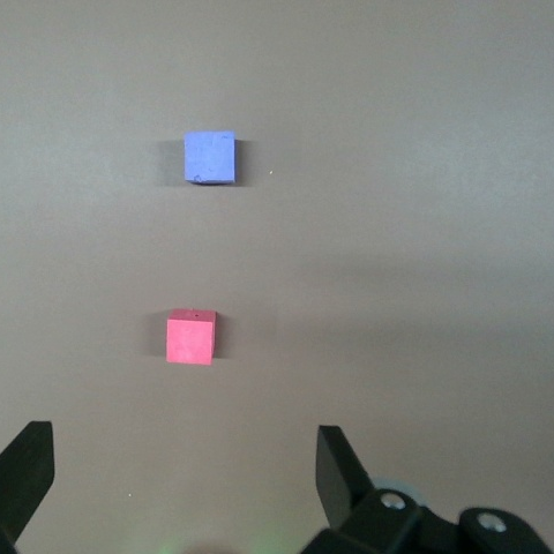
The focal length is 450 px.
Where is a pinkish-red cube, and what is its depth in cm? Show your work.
Location: (191, 337)
Endpoints: (191, 309), (191, 364)
Size in pixels = 364 − 309 = 55 px
Physical size ≈ 7.4 cm
Depth = focal length × physical size / size in pixels = 450 × 7.4 / 55 = 60.5 cm
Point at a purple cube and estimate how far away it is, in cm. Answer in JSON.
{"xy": [210, 156], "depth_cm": 54.7}
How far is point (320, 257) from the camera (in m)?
0.618
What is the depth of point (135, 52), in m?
0.586
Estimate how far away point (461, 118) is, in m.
0.577
